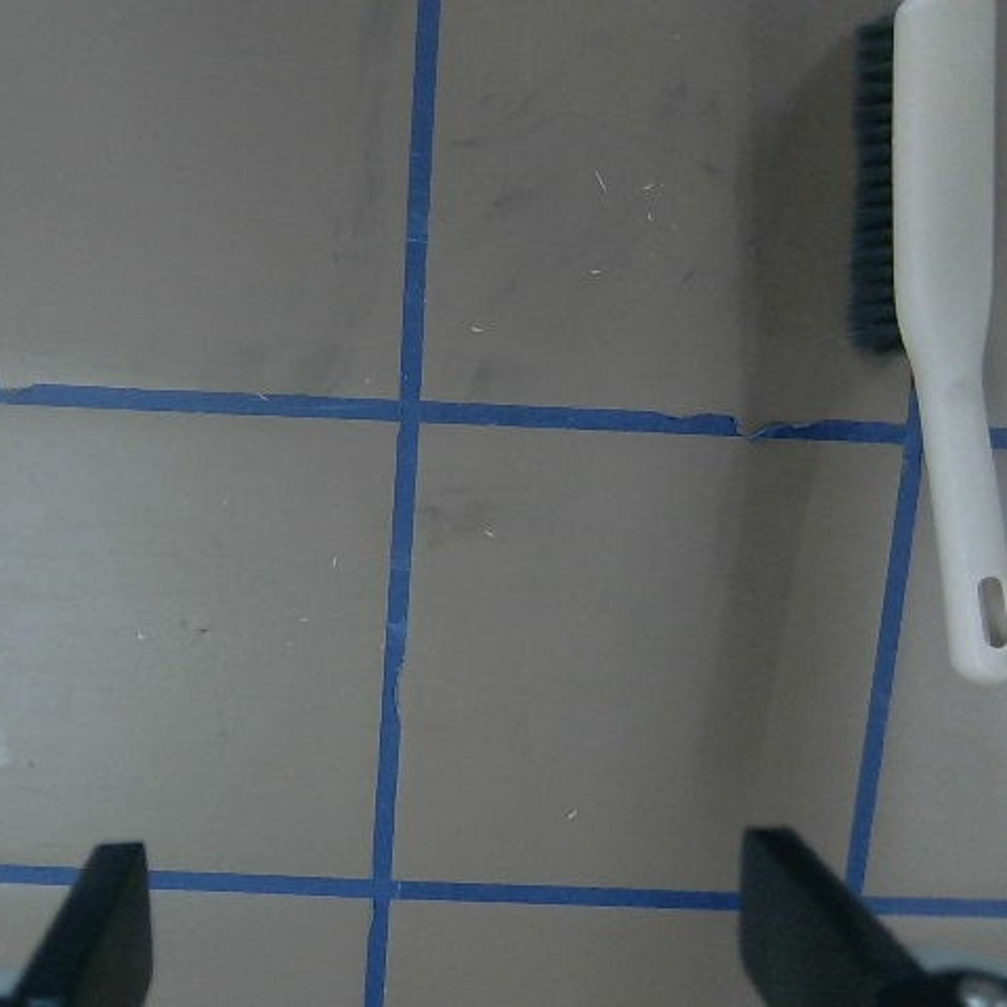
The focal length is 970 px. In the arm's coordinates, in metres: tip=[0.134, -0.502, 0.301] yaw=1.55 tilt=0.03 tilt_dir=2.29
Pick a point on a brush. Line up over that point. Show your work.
Brush: pixel (922, 263)
Where the gripper would land: (383, 574)
Gap right in the image ≈ 0.218 m
Gap up in the image ≈ 0.131 m
Image right, in the arm's axes = (cos(yaw), sin(yaw)) = (cos(1.55), sin(1.55)) = (0.021, 1.000)
Image up, in the arm's axes = (-sin(yaw), cos(yaw)) = (-1.000, 0.021)
Move = gap right × image right + gap up × image up = 0.218 × (0.021, 1.000) + 0.131 × (-1.000, 0.021) = (-0.126, 0.221) m
Goal = tip + move = (0.134, -0.502) + (-0.126, 0.221) = (0.008, -0.281) m
Distance to move = √((-0.126)² + 0.221²) = 0.254 m
Lined up before the move (within 0.02 m)? 0.254 ≥ 0.02, so no
